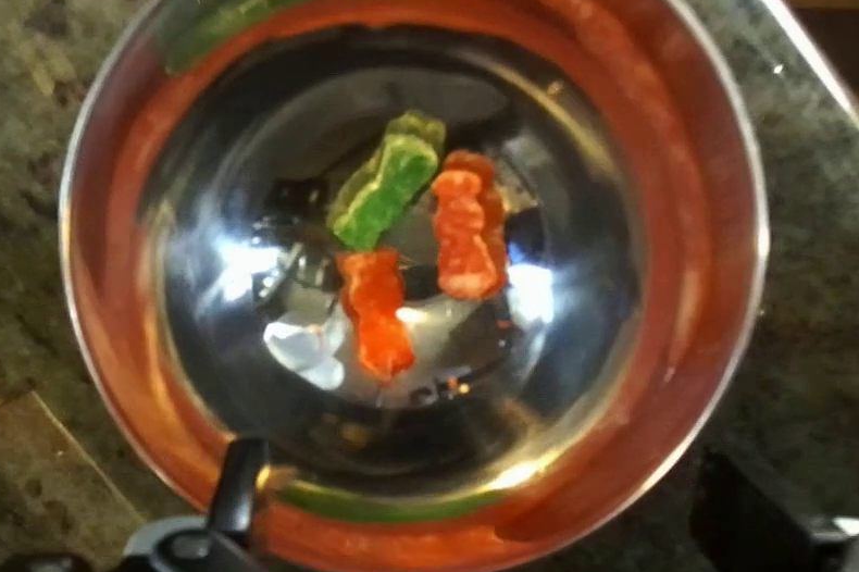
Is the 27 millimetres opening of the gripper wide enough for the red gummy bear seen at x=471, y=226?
yep
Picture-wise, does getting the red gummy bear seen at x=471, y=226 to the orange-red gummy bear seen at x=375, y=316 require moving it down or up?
down
